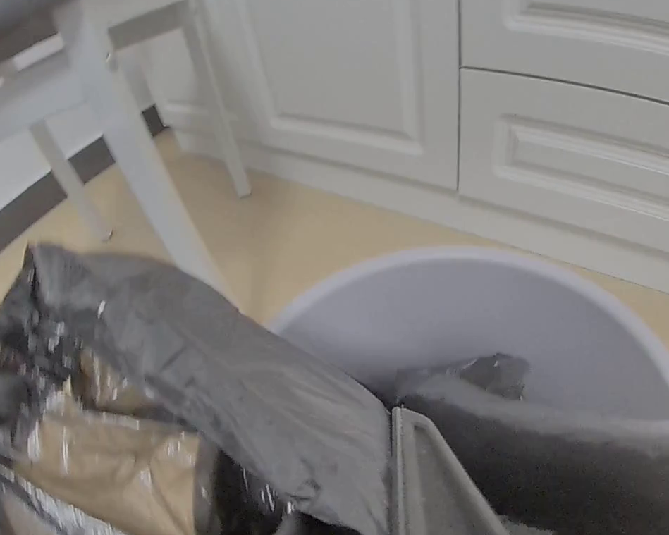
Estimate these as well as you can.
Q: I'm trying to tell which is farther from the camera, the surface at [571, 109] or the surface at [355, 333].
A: Probably the surface at [571, 109].
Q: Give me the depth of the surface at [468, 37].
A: The depth is 32.3 centimeters.
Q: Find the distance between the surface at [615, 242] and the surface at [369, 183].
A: Looks like 38.1 centimeters.
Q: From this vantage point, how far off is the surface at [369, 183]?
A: It's roughly 59.1 centimeters from the lens.
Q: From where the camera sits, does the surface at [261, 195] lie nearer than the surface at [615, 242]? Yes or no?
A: no
